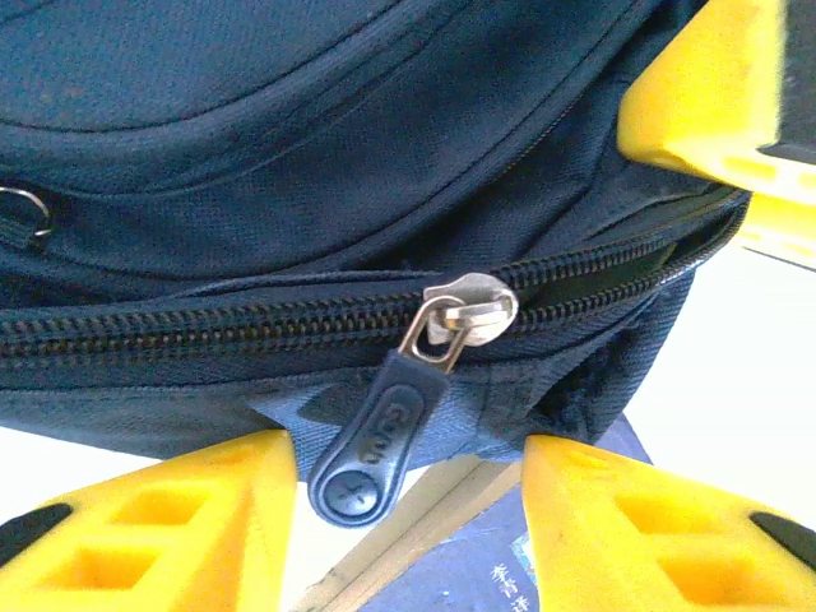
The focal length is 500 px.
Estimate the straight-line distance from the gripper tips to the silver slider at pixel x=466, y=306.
3.6 centimetres.
